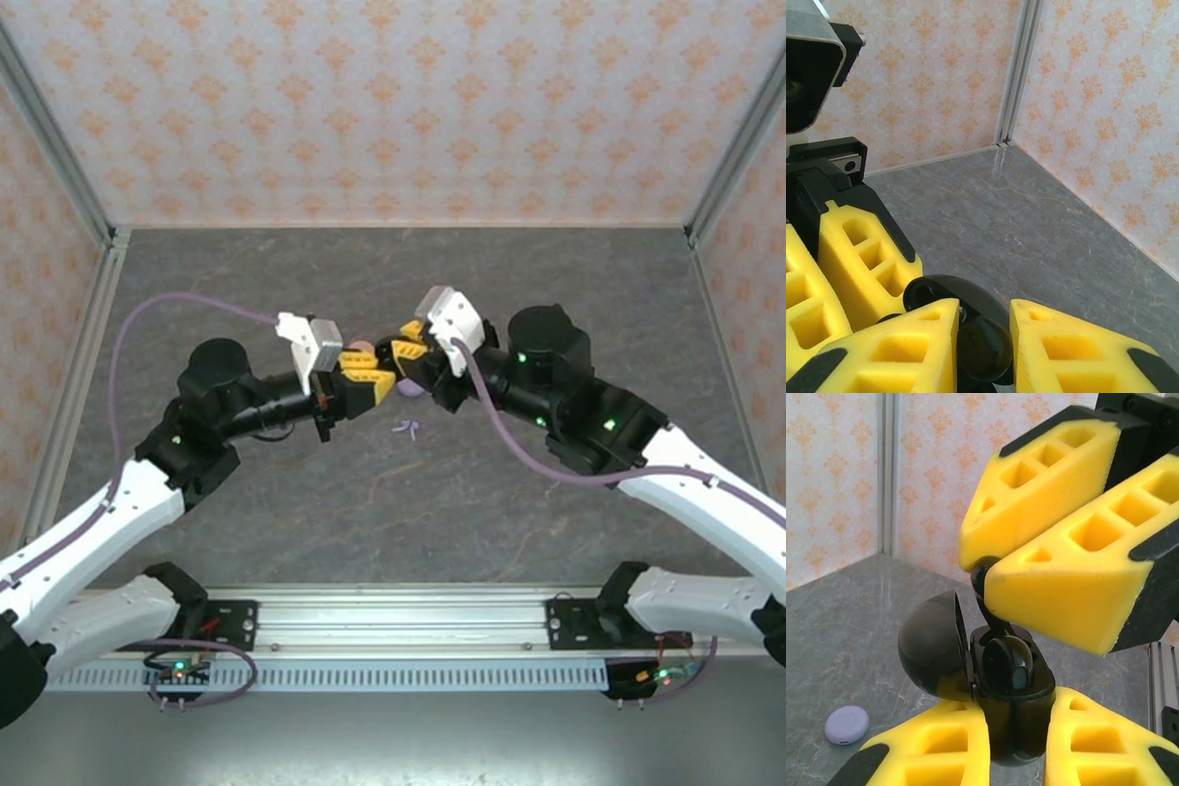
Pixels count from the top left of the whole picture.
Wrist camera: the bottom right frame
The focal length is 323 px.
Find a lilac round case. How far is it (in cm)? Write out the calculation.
Position in the image: (847, 725)
Edges: (825, 725), (868, 725)
Size in pixels = 868 − 825 = 43 px
Actual size ≈ 5.0 cm
Distance = focal length × actual size / size in pixels = 323 × 5.0 / 43 = 37.6 cm
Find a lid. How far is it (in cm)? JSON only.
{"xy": [927, 646], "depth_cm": 7.2}
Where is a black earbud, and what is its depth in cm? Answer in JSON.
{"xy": [992, 621], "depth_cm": 9.9}
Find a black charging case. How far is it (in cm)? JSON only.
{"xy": [1008, 679], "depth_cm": 7.5}
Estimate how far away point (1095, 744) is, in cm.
6.9
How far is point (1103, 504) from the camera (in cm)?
8.3
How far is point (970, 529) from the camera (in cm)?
9.0
